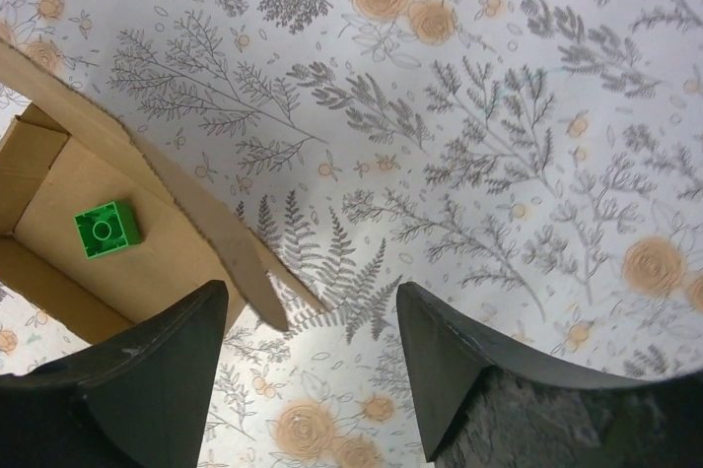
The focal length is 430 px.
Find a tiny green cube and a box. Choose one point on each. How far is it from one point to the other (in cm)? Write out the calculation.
Tiny green cube: pixel (107, 229), depth ~ 30.4 cm
Box: pixel (70, 165), depth ~ 31.1 cm
Difference across the image ~ 5.7 cm
Depth difference = 31.1 - 30.4 = 0.7 cm
Straight-line distance = sqrt(difference across the image**2 + depth difference**2) = sqrt(5.7**2 + 0.7**2) = 5.7 cm
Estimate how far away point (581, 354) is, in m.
0.291
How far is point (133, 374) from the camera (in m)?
0.074
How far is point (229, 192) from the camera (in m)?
0.305
